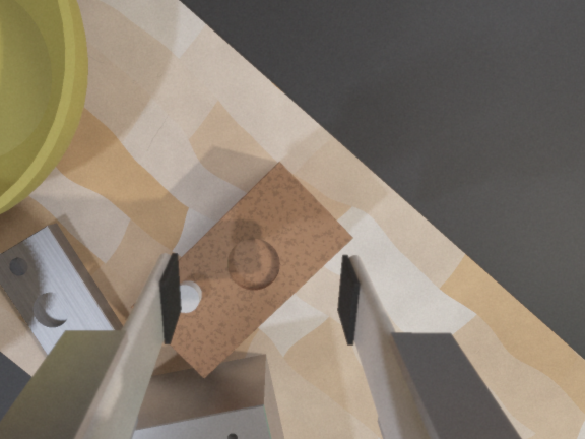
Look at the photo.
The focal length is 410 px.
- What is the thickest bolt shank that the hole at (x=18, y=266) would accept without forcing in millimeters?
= 9
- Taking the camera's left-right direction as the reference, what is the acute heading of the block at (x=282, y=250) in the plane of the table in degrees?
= 44
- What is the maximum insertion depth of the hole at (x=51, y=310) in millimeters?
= 5
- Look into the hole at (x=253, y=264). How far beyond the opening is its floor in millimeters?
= 4
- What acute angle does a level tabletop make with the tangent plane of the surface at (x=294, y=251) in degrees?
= 0
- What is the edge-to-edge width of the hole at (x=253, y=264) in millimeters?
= 23
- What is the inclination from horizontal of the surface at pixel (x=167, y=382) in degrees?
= 90
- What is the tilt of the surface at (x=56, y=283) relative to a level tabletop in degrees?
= 0
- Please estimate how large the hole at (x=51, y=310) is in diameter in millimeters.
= 19
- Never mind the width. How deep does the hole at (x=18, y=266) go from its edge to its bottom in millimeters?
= 5
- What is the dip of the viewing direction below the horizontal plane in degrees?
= 82
